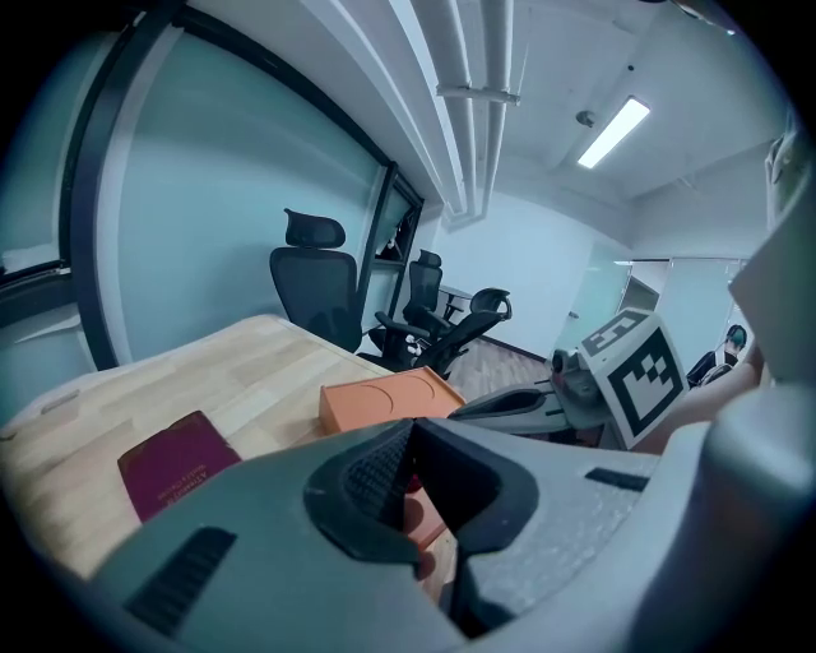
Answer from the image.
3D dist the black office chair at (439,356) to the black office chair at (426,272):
132.6 centimetres
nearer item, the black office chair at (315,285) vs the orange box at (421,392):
the orange box
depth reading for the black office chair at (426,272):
221.2 centimetres
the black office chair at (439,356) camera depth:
117.3 centimetres
